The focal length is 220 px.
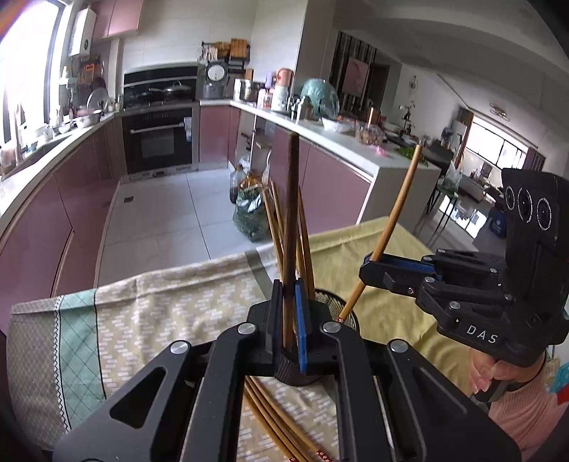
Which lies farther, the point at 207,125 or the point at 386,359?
the point at 207,125

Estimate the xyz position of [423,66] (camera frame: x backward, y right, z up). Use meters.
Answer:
(-2.913, 2.861, 3.414)

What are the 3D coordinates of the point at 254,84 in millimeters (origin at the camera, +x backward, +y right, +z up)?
(-1721, -301, 1362)

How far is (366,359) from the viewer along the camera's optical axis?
6.3 cm

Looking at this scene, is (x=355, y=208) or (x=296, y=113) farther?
(x=296, y=113)

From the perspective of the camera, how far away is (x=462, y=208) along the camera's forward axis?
10.953ft

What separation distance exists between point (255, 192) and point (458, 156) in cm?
604.9

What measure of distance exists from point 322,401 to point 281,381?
5.8cm

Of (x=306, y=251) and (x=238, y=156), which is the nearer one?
(x=306, y=251)

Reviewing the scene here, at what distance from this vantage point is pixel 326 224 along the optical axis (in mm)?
1031

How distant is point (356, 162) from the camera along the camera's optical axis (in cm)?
77.2

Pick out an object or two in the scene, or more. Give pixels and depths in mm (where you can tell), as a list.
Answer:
- patterned cloth [170, 313]: 265 mm
- black mesh holder [336, 307]
- dark brown chopstick [292, 198]
- oven [160, 139]: 1834 mm

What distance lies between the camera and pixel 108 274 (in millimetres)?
1034

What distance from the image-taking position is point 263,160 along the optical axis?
1.690 m

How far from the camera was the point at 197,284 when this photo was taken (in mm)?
309

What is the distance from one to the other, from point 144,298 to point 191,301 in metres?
0.076

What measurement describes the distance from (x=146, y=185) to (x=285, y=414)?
7.677 ft

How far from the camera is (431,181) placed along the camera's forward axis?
3.211ft
